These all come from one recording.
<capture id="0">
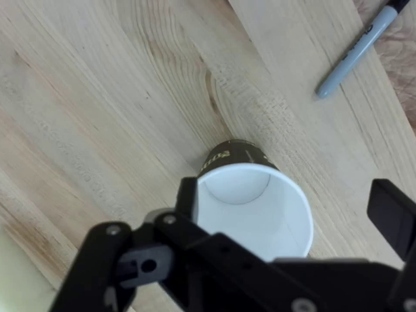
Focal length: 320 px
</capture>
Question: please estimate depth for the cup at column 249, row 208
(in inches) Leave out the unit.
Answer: 11.6

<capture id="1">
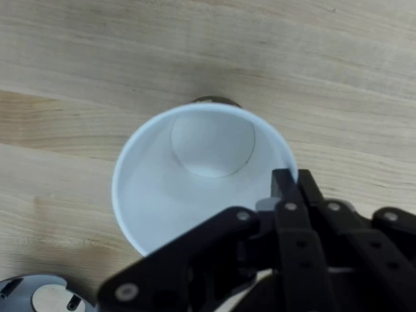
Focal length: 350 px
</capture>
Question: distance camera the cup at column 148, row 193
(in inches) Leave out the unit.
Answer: 7.8

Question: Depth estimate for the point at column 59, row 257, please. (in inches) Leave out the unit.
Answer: 12.5

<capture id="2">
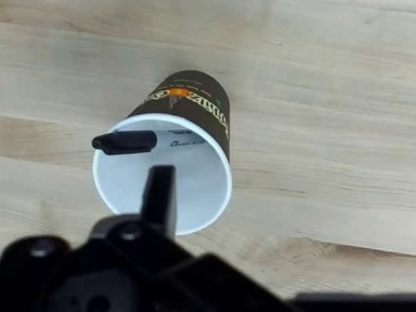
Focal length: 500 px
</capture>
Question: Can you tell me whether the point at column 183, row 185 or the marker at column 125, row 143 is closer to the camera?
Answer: marker at column 125, row 143

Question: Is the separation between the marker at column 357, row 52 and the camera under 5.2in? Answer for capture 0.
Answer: No.

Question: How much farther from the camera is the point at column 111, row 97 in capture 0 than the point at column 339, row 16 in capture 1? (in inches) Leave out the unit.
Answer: 2.3

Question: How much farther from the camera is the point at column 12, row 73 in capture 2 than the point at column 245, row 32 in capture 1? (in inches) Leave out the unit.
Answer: 7.0

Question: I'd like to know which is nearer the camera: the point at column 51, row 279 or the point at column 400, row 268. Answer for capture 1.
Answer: point at column 400, row 268

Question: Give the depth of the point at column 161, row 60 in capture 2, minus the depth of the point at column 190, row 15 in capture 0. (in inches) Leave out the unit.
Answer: 5.0

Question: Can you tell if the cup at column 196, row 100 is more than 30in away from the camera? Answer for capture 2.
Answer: No.

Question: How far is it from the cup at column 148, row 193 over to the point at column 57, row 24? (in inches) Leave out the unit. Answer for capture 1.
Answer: 5.5

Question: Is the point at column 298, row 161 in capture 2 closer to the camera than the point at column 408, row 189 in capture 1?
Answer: No.

